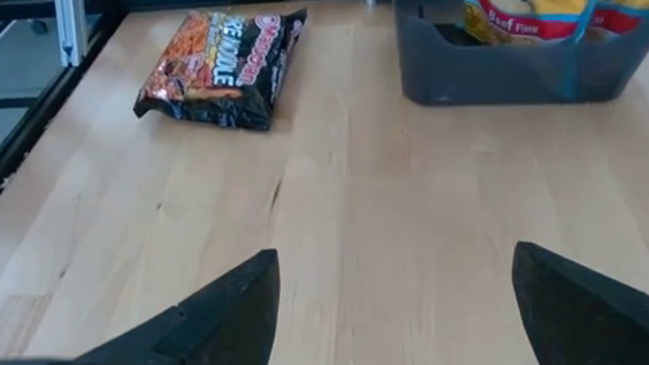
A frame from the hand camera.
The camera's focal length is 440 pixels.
Pixel (124, 4) and pixel (303, 187): which is further from the camera? -> For pixel (124, 4) versus pixel (303, 187), the deeper object is pixel (124, 4).
Measure the straight-line distance from pixel (454, 313) to pixel (124, 4). -> Between pixel (454, 313) and pixel (124, 4), the distance is 51.1 centimetres.
distance camera pixel (454, 313) -> From the lens, pixel (454, 313) is about 24.1 centimetres away.
